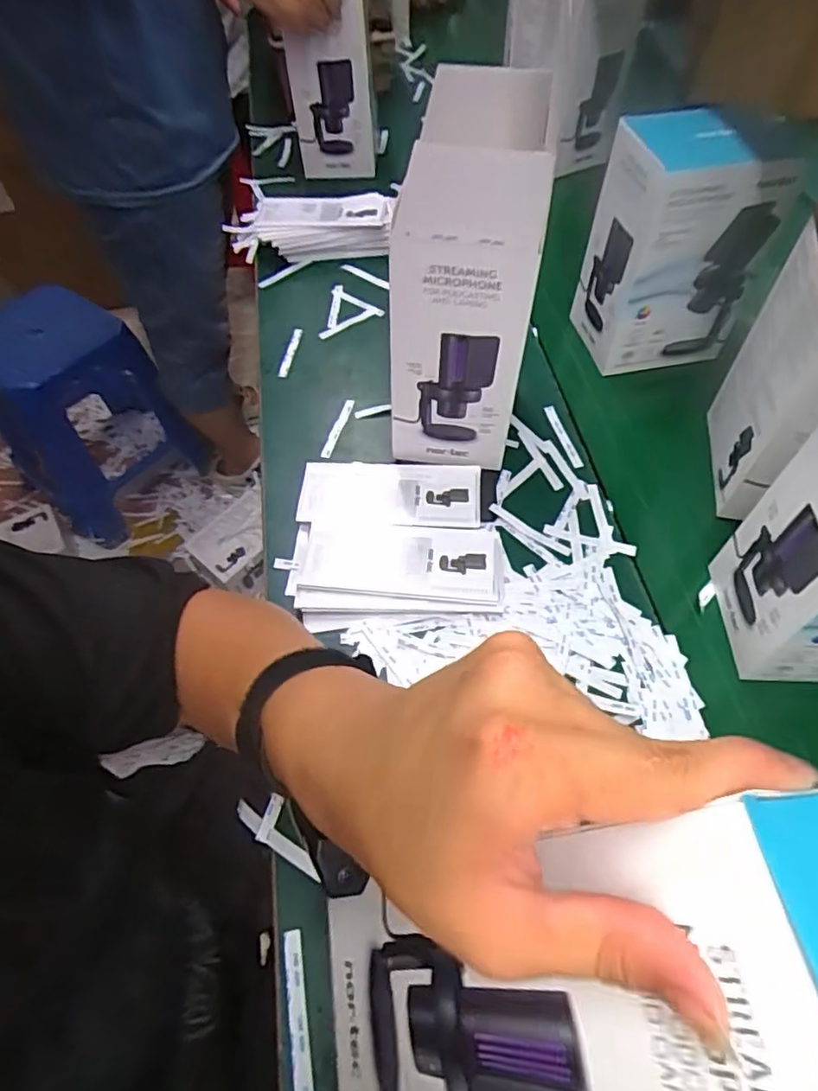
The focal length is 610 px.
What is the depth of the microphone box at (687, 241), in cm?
68.0
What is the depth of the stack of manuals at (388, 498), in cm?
62.3
